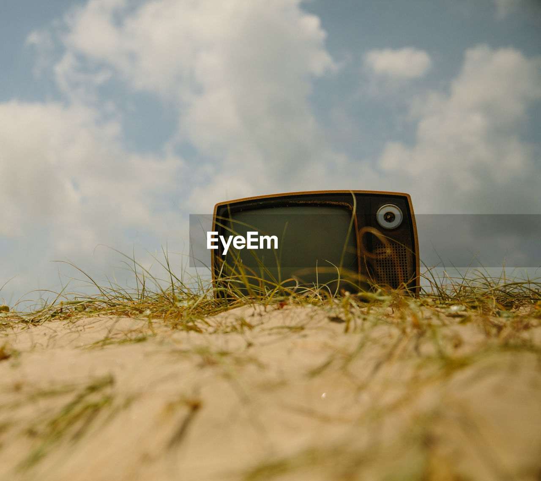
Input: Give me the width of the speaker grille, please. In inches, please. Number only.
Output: 2.6
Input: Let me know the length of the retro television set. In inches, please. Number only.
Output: 16.1
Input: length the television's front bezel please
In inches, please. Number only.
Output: 16.1
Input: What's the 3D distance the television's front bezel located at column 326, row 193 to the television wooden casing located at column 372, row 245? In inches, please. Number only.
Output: 5.4
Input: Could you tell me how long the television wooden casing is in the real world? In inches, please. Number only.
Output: 16.0
